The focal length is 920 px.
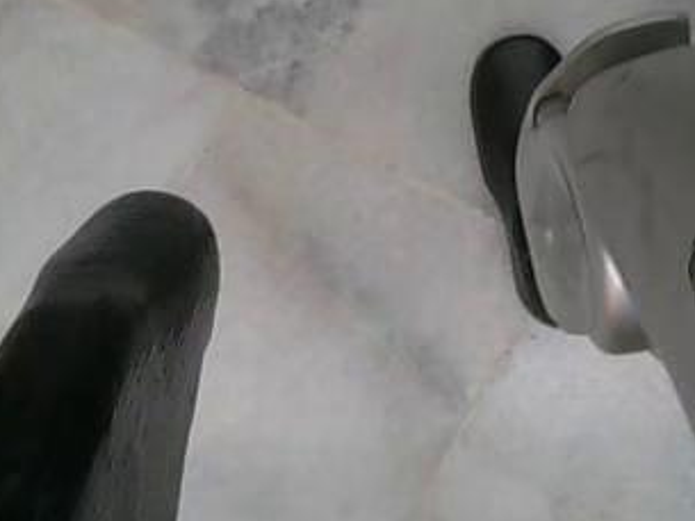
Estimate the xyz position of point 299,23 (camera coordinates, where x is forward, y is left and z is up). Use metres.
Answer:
(0.564, 0.029, 0.148)

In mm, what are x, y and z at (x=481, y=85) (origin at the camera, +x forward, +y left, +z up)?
(553, -83, 108)

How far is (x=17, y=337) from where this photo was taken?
7.4cm

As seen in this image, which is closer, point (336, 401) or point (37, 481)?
point (37, 481)

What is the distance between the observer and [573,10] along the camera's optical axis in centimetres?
54.9

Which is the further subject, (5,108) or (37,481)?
(5,108)

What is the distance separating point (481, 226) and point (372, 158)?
0.083 metres

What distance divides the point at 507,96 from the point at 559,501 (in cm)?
28.1

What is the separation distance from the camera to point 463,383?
0.613 m

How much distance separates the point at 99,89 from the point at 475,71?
0.240 metres

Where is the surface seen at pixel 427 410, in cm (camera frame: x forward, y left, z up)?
(61.9, -5.5, -10.0)

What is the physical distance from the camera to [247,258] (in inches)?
23.74

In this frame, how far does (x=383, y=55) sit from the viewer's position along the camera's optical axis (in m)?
0.565

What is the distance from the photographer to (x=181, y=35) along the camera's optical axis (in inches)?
22.57

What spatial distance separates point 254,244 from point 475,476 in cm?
21.8

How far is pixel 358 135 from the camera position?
0.579 metres

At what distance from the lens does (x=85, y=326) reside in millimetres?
74

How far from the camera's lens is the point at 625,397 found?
607 mm

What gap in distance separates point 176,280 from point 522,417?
55.7 centimetres

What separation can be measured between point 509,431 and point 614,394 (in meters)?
0.074

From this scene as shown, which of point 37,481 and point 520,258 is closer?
point 37,481
